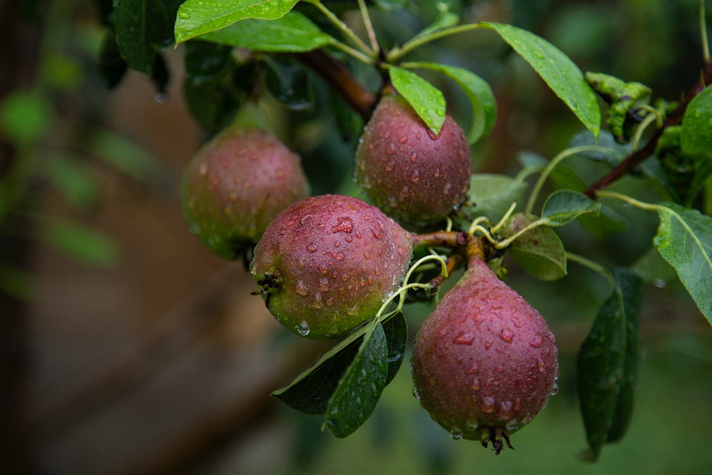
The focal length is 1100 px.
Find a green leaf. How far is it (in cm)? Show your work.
Position in the image: (610, 364)
Edge pixels: (594, 458), (626, 270)
Size in the image = √((626 - 594)² + (458 - 270)²) = 191 px
Actual size ≈ 7.0 cm
Depth = focal length · actual size / size in the image = 1100 · 7.0 / 191 = 40.3 cm
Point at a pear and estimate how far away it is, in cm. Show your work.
Position in the image: (484, 360)
Edge pixels: (480, 259), (485, 445)
Size in the image = √((485 - 480)² + (445 - 259)²) = 186 px
Actual size ≈ 5.6 cm
Depth = focal length · actual size / size in the image = 1100 · 5.6 / 186 = 33.1 cm
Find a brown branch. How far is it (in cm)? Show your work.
Position in the image: (341, 81)
Edge pixels: (307, 52), (372, 110)
Size in the image = √((372 - 307)² + (110 - 52)²) = 87 px
Actual size ≈ 3.3 cm
Depth = focal length · actual size / size in the image = 1100 · 3.3 / 87 = 41.7 cm
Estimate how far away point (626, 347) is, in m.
0.406
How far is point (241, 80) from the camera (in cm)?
44.4
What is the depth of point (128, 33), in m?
0.381
